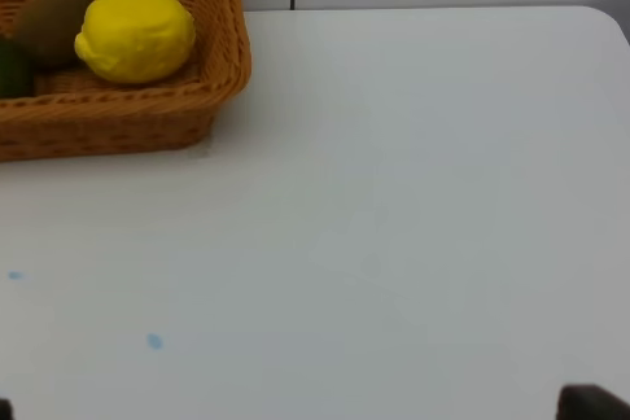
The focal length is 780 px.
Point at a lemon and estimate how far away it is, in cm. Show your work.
Location: (136, 39)
Opposite edges: (78, 35), (195, 35)
Apparent span = 195 − 78 = 117 px
True span ≈ 8.3 cm
Distance = focal length × true span ÷ apparent span = 780 × 8.3 ÷ 117 = 55.3 cm
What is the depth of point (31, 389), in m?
0.425
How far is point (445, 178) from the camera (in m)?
0.535
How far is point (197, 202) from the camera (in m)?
0.520
